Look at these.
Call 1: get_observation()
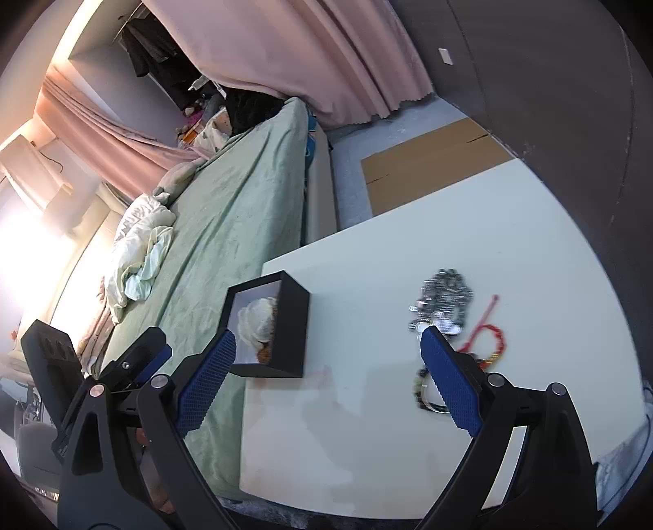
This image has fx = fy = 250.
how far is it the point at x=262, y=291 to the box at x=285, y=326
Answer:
8.2 cm
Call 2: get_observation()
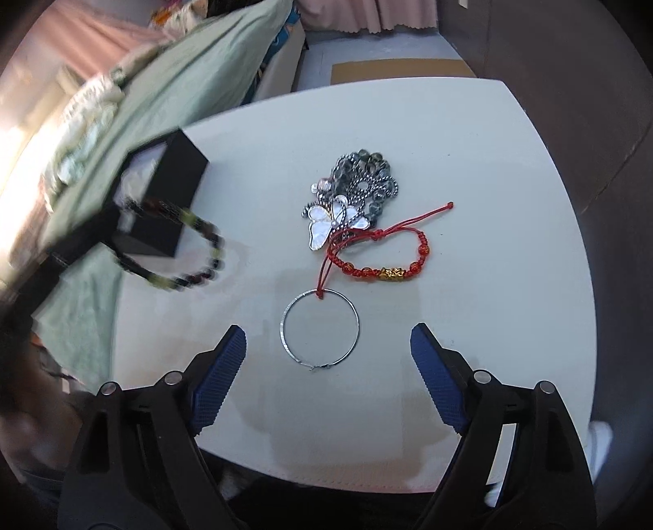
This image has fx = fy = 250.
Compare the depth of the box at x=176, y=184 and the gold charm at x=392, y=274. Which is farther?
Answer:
the box
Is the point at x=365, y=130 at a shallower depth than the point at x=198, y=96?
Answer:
yes
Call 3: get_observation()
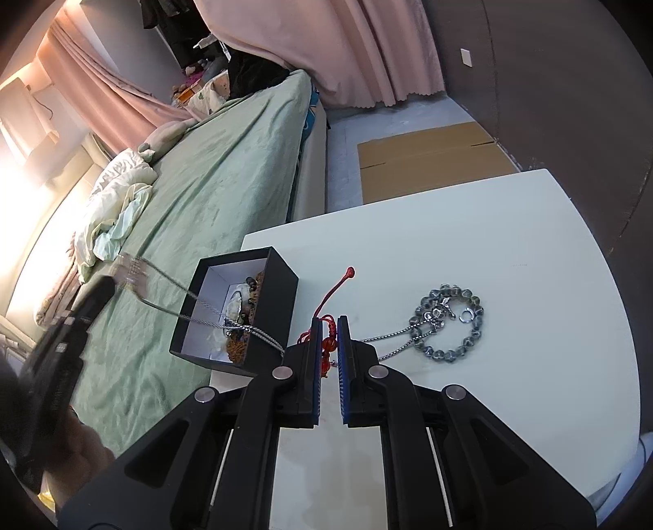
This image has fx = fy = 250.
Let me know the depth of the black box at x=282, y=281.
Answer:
24.5 cm
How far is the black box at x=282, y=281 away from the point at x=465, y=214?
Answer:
20.9 cm
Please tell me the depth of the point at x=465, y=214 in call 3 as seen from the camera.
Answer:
24.3 cm
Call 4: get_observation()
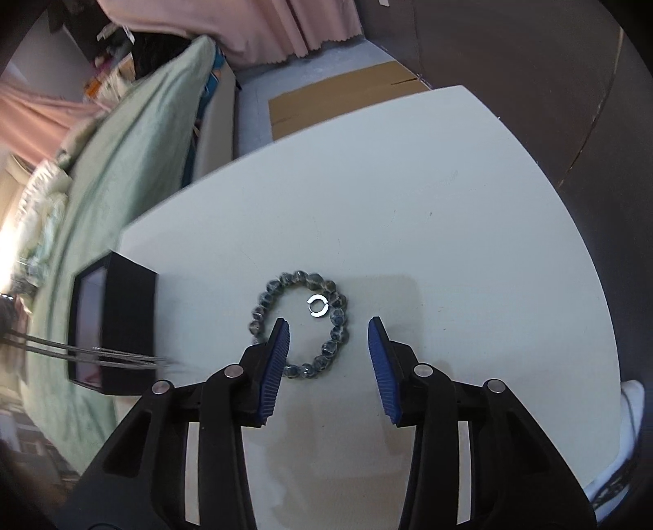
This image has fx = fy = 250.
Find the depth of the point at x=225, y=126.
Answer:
79.9 cm
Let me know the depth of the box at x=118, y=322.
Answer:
14.4 cm
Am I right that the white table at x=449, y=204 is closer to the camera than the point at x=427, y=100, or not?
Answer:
yes
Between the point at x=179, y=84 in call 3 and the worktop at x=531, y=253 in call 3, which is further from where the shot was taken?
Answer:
the point at x=179, y=84 in call 3
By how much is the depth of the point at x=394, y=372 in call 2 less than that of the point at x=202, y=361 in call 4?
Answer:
2.4 cm
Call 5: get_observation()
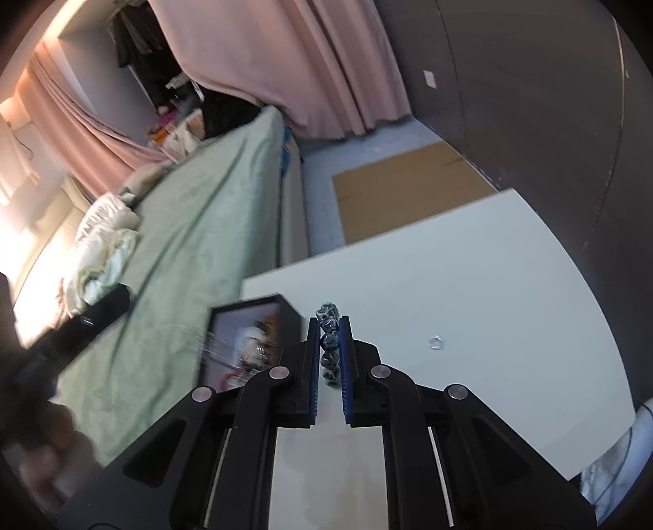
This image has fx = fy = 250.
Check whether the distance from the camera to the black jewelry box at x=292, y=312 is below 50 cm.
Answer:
yes
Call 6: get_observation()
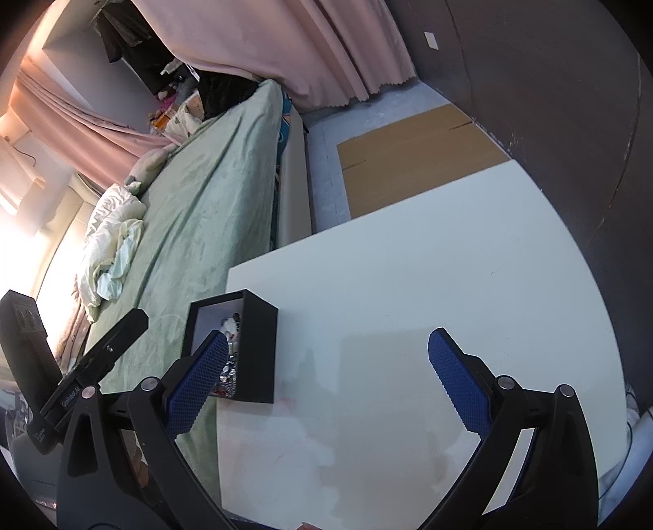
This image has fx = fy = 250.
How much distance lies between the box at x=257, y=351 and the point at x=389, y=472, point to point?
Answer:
17.8 cm
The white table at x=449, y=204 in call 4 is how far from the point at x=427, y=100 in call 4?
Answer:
11.9 cm
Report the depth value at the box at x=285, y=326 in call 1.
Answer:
26.9 cm
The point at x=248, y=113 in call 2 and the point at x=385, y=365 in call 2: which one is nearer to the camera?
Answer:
the point at x=385, y=365 in call 2
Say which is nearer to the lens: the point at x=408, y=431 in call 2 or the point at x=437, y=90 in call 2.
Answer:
the point at x=408, y=431 in call 2
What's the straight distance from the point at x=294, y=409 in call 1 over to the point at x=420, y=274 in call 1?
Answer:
20.9 cm
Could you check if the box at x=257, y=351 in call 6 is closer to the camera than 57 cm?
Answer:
yes
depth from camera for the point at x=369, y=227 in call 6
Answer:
29.9 cm
